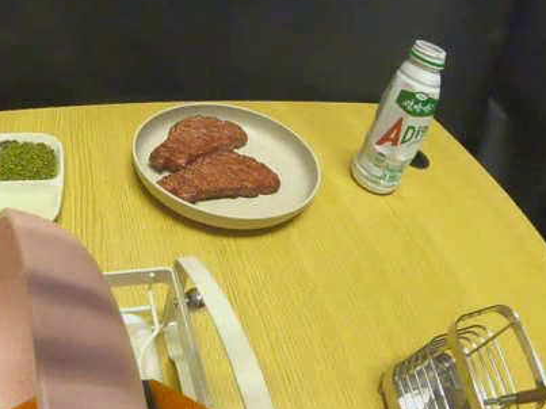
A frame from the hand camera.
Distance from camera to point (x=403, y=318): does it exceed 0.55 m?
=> no
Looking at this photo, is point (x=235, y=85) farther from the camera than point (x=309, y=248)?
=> yes
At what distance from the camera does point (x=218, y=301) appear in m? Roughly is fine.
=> roughly 0.21 m
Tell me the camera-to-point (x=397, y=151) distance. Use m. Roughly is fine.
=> roughly 0.47 m
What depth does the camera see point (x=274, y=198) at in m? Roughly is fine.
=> roughly 0.46 m
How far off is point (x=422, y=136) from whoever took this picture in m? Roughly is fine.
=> roughly 0.46 m
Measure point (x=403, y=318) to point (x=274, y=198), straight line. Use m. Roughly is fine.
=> roughly 0.19 m
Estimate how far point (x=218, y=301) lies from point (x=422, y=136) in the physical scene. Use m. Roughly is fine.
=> roughly 0.34 m
